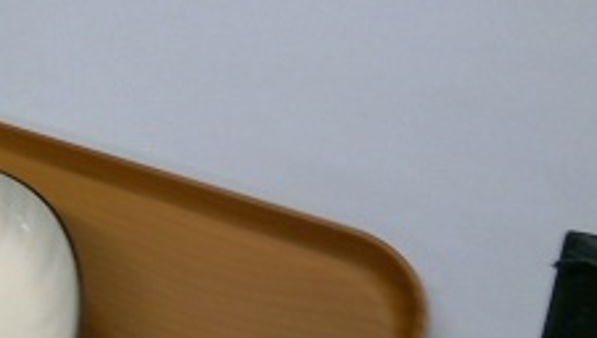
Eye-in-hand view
In this image, the depth of pixel 508,48 is roughly 309 mm.
The estimated depth of the plate seen at 19,238 from the camera is 202 mm.
From the viewpoint of this photo, the tray seen at 217,336 is 196 mm away.
From the look of it, pixel 130,334 is 197 mm from the camera.
Pixel 508,291 has a depth from the camera of 211 mm.
Relative to the camera, pixel 130,33 is deeper than pixel 556,93 by 58 mm.
The range from the camera to pixel 453,199 is 242 mm.
